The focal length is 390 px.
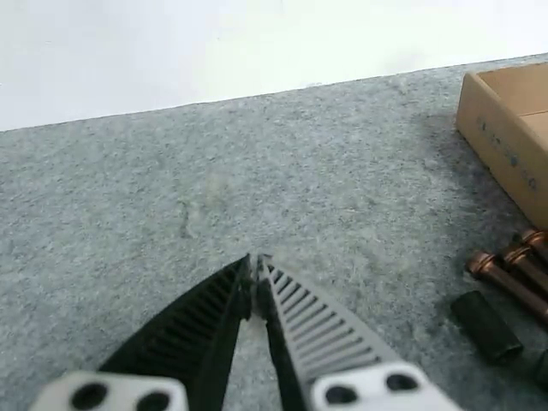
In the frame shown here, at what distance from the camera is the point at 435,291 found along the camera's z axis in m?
0.230

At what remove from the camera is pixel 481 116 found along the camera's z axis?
0.993 ft

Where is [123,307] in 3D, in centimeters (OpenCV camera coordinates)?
(-9.9, 6.7, 25.6)

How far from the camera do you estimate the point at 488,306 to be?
0.207m

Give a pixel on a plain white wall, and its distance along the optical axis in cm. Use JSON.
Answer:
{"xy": [214, 43], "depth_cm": 42.1}

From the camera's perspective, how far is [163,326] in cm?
9.4

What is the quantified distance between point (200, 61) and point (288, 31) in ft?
0.339

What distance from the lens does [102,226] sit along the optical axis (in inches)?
12.72

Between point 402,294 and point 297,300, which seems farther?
point 402,294

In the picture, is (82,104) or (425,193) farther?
(82,104)

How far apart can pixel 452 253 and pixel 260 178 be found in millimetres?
166

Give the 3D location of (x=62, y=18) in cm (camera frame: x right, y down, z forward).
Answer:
(-21.9, -19.5, 40.2)

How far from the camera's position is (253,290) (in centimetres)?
12.1

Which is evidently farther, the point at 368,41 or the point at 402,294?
the point at 368,41

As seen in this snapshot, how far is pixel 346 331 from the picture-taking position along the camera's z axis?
0.296 feet

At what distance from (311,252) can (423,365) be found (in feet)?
0.322

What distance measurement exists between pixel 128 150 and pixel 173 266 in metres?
0.186

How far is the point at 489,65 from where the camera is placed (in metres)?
0.435
